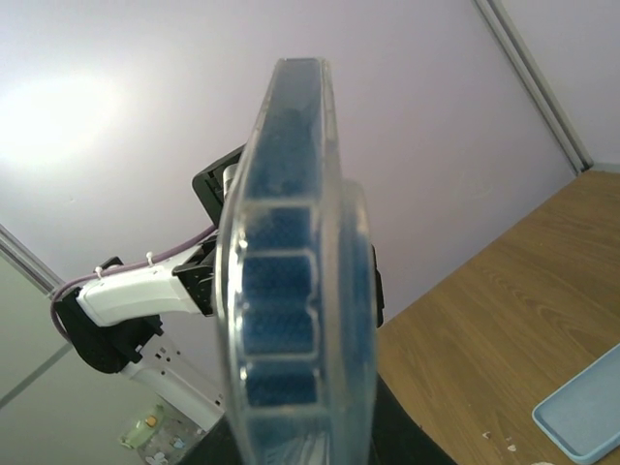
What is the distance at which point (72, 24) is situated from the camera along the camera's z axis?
2.204ft

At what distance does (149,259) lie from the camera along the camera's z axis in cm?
41.7

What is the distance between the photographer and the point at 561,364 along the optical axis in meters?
0.468

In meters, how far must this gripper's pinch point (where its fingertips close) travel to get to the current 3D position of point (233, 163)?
0.214

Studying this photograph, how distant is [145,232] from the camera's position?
2.575ft

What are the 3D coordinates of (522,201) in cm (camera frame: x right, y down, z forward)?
(45.7, -6.9, 81.5)

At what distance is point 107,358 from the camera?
465mm

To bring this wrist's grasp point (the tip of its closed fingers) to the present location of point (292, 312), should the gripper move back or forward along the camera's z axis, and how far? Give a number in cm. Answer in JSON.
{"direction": "back", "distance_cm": 4.0}

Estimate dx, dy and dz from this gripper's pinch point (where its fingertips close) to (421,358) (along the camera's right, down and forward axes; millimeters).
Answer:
(188, 180, 549)

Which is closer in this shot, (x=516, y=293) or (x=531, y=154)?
(x=516, y=293)

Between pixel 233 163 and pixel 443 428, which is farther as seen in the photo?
pixel 443 428

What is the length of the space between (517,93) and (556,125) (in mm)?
103

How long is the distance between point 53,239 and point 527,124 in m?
1.005

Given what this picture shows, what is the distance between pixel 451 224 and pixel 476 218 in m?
0.054

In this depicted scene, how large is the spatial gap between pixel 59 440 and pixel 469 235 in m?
1.088

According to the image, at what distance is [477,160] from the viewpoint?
31.04 inches

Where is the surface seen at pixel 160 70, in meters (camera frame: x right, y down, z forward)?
(-0.282, -0.306, 0.702)

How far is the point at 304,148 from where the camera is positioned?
7.0cm

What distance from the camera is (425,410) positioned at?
554 mm

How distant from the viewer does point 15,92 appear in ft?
2.275

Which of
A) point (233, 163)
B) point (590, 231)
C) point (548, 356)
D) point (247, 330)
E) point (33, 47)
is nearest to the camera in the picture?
point (247, 330)

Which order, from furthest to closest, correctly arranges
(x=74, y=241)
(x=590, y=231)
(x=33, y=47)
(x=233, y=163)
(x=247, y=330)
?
(x=74, y=241)
(x=33, y=47)
(x=590, y=231)
(x=233, y=163)
(x=247, y=330)

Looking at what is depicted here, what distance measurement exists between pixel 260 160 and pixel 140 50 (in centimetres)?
76.6

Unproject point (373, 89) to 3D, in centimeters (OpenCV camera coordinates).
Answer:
(12.1, -28.2, 73.9)

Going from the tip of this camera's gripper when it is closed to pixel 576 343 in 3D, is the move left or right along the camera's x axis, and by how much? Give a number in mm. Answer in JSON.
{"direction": "right", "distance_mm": 336}

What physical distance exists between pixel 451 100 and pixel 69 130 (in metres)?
0.748
